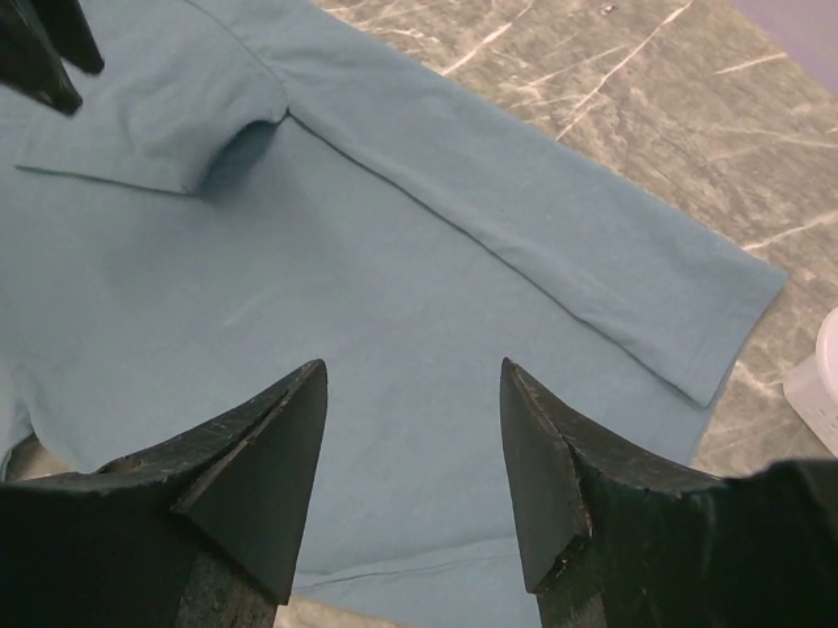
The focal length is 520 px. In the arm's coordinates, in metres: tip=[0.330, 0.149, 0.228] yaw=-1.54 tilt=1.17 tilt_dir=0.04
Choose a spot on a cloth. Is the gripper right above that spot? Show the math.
Cloth: at (388, 229)
Where the gripper would land: (431, 427)
Gap right in the image ≈ -0.033 m
Gap up in the image ≈ 0.149 m
Image right, in the arm's axes = (cos(yaw), sin(yaw)) = (cos(-1.54), sin(-1.54)) = (0.031, -1.000)
Image up, in the arm's axes = (-sin(yaw), cos(yaw)) = (1.000, 0.031)
Move = gap right · image right + gap up · image up = -0.033 · (0.031, -1.000) + 0.149 · (1.000, 0.031) = (0.148, 0.038) m
Target = tip + move = (0.330, 0.149) + (0.148, 0.038) = (0.478, 0.187) m
Distance to move = √(0.148² + 0.038²) = 0.153 m
Lined up (within 0.02 m)? 0.153 ≥ 0.02, so no
